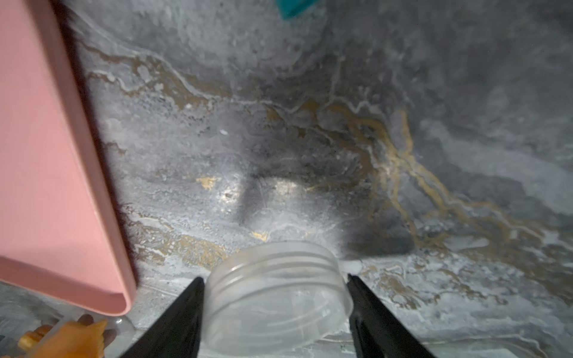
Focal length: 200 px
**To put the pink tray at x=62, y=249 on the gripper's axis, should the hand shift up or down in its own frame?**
down

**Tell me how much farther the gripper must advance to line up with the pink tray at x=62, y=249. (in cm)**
4.8

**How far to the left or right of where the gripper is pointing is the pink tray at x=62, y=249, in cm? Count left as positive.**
+16.3

